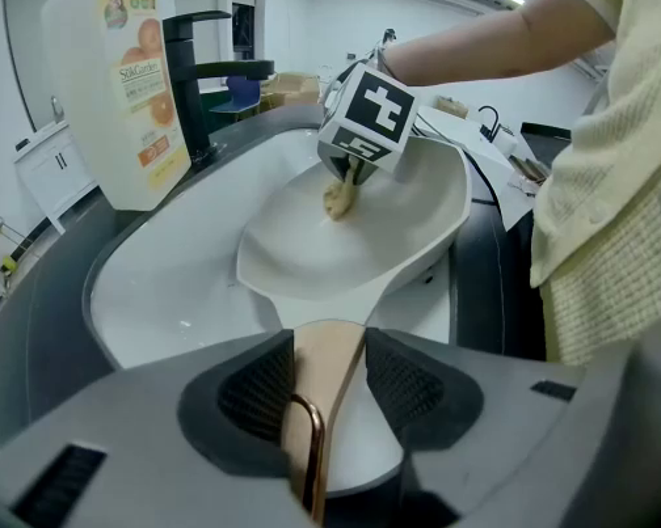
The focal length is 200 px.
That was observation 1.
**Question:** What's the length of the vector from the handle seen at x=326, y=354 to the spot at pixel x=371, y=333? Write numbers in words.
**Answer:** Three centimetres

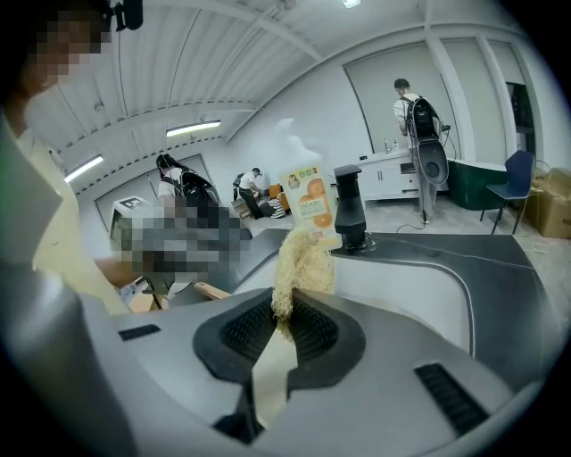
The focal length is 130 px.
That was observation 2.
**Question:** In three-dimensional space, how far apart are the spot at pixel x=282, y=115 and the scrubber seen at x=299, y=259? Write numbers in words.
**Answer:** Three hundred forty-seven centimetres

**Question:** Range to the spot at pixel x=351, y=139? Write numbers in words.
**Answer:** Two hundred five centimetres

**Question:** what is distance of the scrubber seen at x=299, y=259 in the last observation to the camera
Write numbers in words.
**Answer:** Twelve centimetres

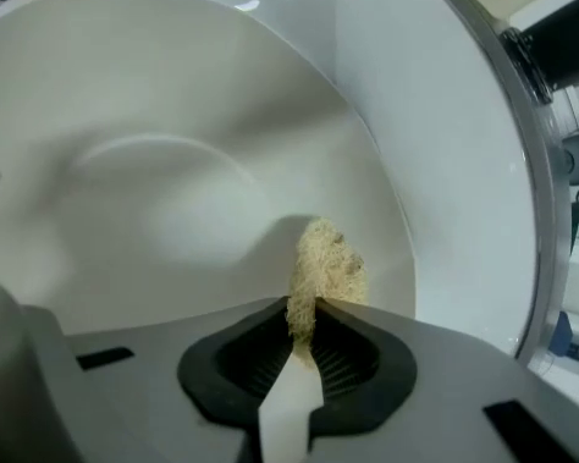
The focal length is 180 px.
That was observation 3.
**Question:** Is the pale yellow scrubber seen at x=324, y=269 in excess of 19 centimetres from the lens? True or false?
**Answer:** False

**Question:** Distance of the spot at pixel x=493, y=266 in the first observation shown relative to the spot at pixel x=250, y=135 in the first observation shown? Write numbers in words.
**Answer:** Forty centimetres

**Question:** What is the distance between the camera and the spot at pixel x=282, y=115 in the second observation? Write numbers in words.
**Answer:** Two hundred fifty-four centimetres

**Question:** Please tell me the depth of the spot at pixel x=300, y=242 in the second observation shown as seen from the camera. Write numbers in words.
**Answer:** Thirteen centimetres

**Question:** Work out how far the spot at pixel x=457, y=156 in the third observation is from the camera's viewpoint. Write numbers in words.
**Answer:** Eight centimetres

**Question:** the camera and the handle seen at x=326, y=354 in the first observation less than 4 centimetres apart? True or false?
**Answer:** False

